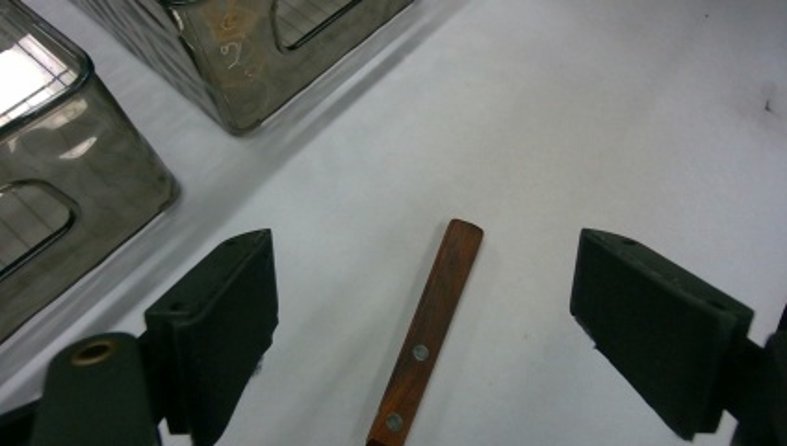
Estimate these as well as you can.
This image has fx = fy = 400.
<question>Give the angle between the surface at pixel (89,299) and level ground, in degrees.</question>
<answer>0°.</answer>
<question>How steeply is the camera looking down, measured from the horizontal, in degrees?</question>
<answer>67°.</answer>
